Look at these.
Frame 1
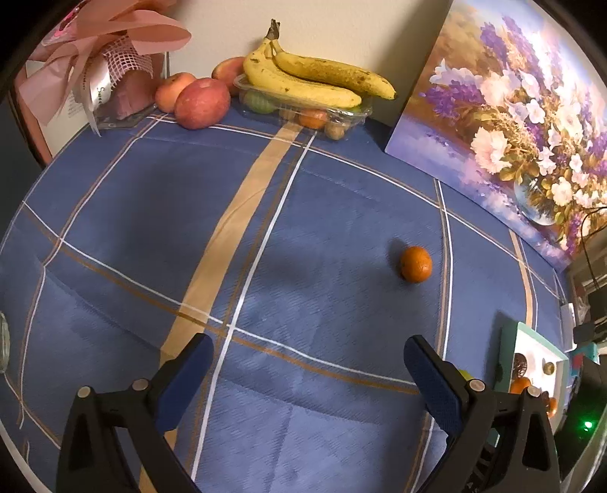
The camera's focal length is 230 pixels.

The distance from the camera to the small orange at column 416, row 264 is 0.194 m.
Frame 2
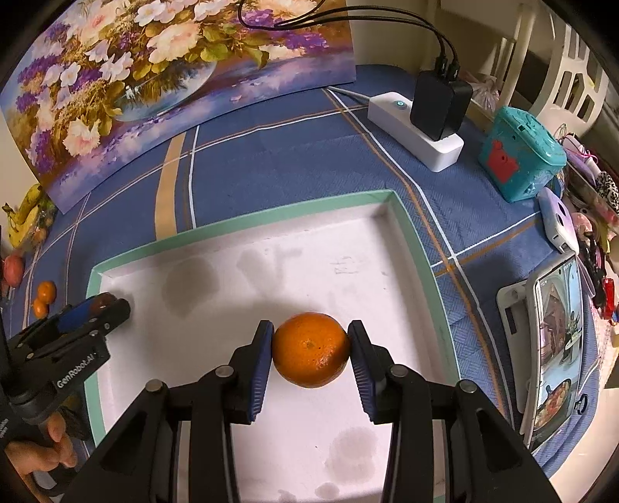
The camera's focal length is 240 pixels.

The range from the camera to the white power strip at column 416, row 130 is 0.193 m.
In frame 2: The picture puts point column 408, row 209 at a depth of 0.182 m.
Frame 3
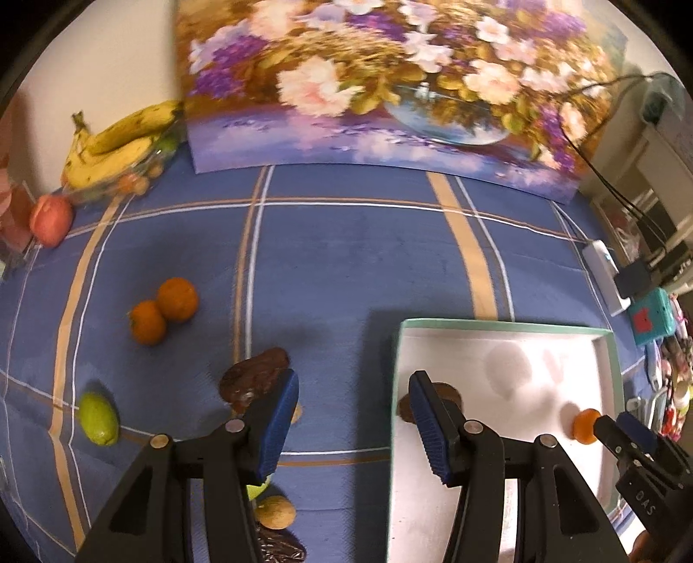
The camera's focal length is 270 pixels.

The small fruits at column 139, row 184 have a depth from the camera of 0.227 m.
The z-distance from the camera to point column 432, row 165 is 0.291 m.
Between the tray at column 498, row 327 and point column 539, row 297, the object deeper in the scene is point column 539, row 297.
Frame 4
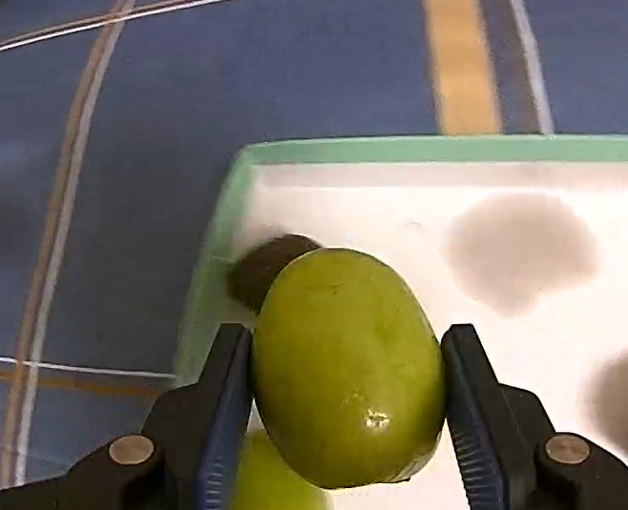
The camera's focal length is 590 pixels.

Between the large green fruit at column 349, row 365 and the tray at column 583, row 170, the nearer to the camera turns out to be the large green fruit.
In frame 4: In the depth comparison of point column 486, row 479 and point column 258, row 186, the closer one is point column 486, row 479.
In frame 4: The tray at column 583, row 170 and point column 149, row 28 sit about 0.262 m from each other.
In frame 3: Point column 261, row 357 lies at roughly 0.169 m from the camera.
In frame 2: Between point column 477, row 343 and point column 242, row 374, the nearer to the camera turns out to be point column 242, row 374.
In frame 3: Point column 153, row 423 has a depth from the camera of 0.151 m.
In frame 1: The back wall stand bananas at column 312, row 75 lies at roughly 0.235 m from the camera.
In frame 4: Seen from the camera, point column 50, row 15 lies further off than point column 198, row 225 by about 0.114 m.
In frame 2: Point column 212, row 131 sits 0.260 m from the camera.
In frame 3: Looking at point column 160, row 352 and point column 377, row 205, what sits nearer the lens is point column 160, row 352.
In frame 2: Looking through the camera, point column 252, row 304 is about 0.167 m away.
